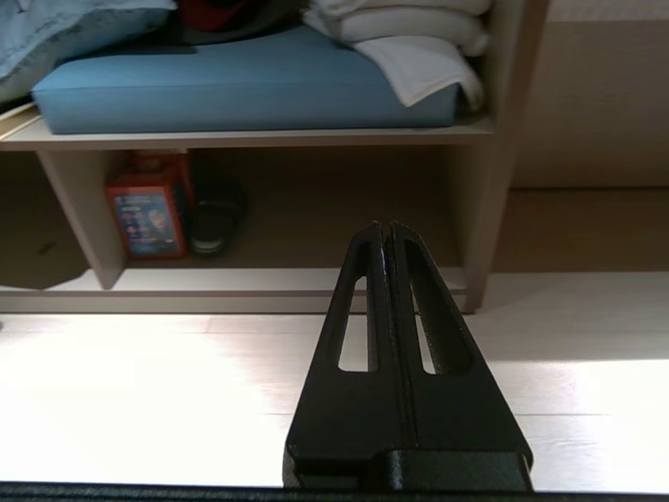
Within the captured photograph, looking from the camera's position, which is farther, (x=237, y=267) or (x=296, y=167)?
(x=296, y=167)

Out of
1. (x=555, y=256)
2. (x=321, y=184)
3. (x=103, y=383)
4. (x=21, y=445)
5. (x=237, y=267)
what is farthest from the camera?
(x=321, y=184)

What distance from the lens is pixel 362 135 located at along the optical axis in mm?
760

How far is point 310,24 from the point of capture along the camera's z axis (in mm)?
936

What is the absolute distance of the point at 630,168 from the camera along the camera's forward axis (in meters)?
1.328

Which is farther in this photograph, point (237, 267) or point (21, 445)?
point (237, 267)

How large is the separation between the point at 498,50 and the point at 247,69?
0.420 metres

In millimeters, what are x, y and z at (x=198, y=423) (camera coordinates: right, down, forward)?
(-248, 317, 836)

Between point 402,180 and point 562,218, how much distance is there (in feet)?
1.507

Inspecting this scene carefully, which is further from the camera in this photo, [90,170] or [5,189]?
[5,189]

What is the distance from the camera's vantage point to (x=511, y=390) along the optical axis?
856mm

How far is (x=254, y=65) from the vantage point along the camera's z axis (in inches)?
30.52

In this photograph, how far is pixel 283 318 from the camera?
1.023 meters

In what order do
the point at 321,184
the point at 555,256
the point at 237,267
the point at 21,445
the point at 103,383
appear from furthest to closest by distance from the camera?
the point at 321,184
the point at 555,256
the point at 237,267
the point at 103,383
the point at 21,445

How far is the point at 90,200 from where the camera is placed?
3.060ft

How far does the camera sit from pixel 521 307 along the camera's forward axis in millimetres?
1019

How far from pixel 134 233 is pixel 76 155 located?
216 mm

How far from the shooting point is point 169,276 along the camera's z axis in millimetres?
1033

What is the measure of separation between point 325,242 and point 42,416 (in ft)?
2.208

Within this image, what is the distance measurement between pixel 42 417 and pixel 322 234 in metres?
0.688

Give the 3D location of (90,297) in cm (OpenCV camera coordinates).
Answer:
(-54.3, 10.3, 102.3)

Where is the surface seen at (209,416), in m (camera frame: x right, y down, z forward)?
(-0.232, 0.307, 0.845)

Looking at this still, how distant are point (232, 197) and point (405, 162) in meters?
0.513
